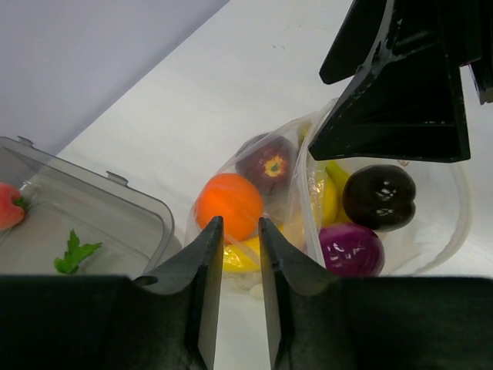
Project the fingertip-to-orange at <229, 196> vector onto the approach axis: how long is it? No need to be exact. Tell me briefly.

106 millimetres or so.

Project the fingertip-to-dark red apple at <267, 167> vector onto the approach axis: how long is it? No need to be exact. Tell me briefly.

146 millimetres or so.

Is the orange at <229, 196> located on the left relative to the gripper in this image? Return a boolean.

true

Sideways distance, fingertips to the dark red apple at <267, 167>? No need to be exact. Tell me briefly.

I'd say 23 millimetres right.

